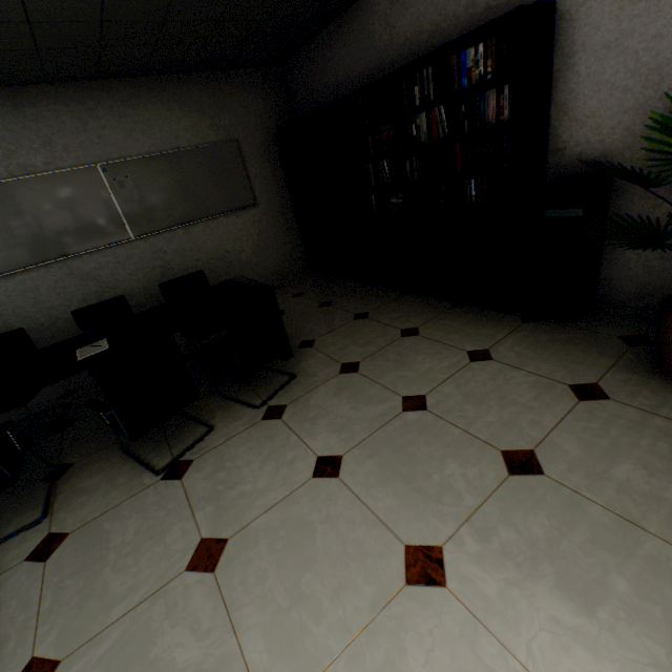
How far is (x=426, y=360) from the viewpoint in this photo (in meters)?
2.77

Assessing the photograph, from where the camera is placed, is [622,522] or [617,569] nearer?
[617,569]

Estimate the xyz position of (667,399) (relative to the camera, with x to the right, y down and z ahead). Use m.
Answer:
(1.88, 0.36, 1.91)

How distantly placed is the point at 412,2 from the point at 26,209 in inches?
178

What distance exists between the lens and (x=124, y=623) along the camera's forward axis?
149 cm

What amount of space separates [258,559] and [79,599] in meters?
0.90

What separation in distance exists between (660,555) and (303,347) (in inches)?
110

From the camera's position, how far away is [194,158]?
180 inches

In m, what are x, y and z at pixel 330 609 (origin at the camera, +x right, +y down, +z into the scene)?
(-0.02, 1.11, 1.36)

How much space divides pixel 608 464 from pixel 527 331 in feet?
4.56

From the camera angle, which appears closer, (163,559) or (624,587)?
(624,587)

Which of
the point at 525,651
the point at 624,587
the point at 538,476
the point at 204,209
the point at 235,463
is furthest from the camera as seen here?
the point at 204,209

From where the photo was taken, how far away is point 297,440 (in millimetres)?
2273

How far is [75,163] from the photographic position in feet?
12.9

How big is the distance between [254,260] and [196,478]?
3924 millimetres

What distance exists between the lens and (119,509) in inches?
81.7

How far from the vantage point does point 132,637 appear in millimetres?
1429

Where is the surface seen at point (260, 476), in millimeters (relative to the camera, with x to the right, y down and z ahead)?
(-461, 861, 2064)

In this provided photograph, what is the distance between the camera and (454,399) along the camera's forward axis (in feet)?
7.52

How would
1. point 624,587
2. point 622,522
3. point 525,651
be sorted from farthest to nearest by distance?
point 622,522 → point 624,587 → point 525,651

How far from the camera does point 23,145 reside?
144 inches

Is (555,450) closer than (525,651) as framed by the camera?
No

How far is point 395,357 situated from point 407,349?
6.5 inches
